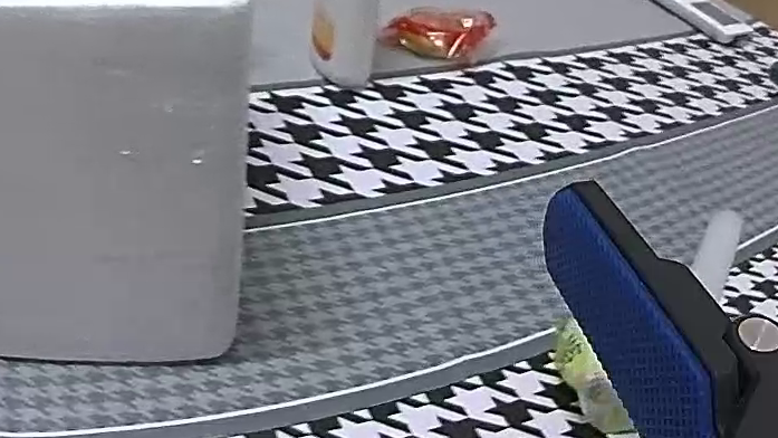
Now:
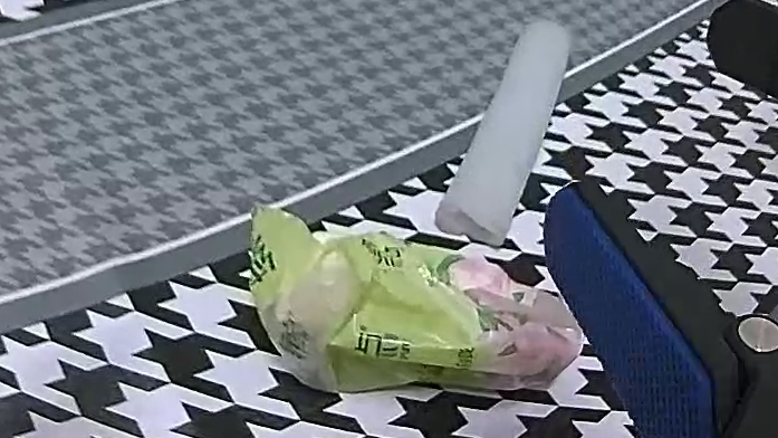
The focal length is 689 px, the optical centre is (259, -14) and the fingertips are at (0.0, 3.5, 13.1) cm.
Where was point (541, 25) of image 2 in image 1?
[722, 213]
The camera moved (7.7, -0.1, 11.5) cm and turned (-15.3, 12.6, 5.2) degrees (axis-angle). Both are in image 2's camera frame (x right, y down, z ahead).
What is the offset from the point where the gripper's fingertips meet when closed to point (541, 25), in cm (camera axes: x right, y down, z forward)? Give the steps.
Match in image 1: (722, 213)
Lens distortion: too large to triangulate
Depth ≈ 25.8 cm
Right of the camera ≈ 11.3 cm
Down from the camera ≈ 1.5 cm
Offset = (right, down, depth) − fingertips = (11.3, 1.5, 25.8) − (0.0, 3.5, 13.1) = (11.3, -2.0, 12.7) cm
Would the fingertips close on that exact spot? no
